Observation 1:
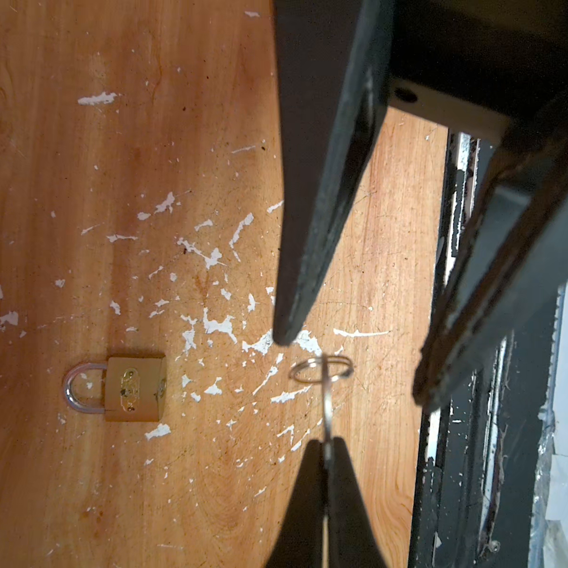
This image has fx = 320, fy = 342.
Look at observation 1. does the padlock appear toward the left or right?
Left.
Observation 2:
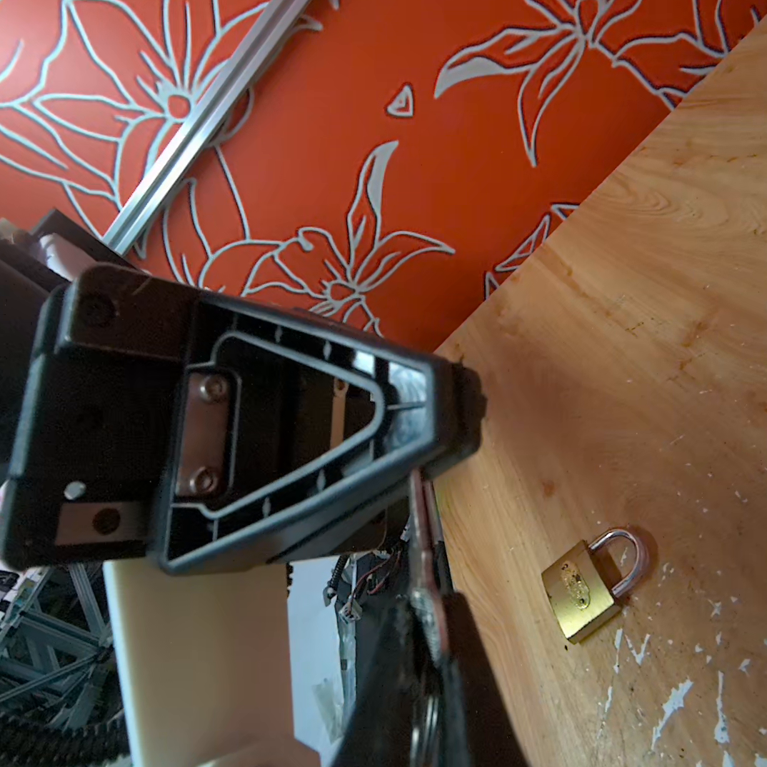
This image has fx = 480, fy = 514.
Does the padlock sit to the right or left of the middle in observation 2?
Right.
